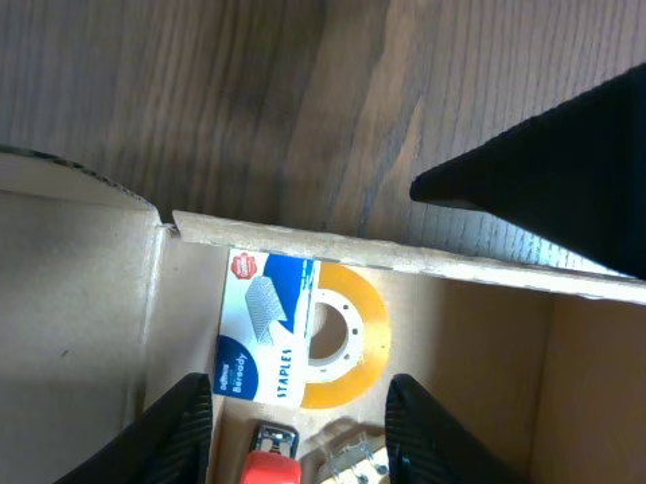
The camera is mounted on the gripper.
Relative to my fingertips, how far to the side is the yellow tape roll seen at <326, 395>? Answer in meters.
Right 0.012 m.
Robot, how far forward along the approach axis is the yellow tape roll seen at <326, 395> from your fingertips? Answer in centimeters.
About 5.2 cm.
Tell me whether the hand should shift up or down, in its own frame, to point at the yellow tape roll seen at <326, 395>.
Down.
